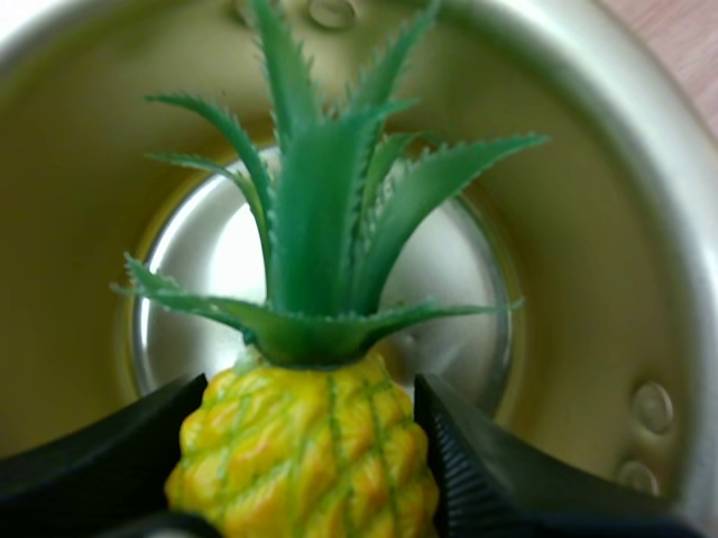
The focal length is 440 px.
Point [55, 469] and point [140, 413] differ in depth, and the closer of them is point [55, 469].
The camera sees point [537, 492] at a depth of 2 inches.
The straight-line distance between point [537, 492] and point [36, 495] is 3 inches.
